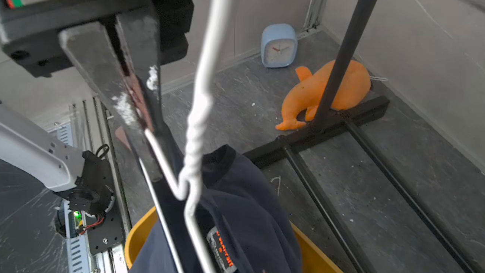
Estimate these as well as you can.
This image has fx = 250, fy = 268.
Query: how wide would u say the blue clock seen at x=279, y=46 is
Give it in millimeters.
Result: 97 mm
Query: how far away is the orange toy seen at x=353, y=86 from the camera in this shot
Give it in millimeters.
Result: 553 mm
Query: What depth would a depth sensor at the camera report for the blue clock seen at x=279, y=46? Give it in millimeters.
Result: 656 mm
